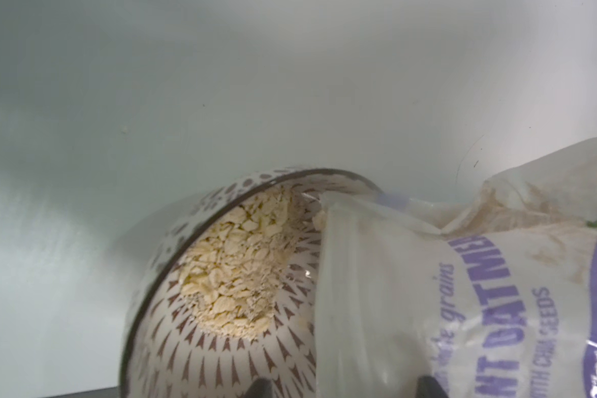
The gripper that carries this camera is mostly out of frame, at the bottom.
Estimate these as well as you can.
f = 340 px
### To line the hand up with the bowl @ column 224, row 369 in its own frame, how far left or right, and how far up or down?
left by 53 mm, down by 45 mm

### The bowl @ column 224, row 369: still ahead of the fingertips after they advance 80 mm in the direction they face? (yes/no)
no

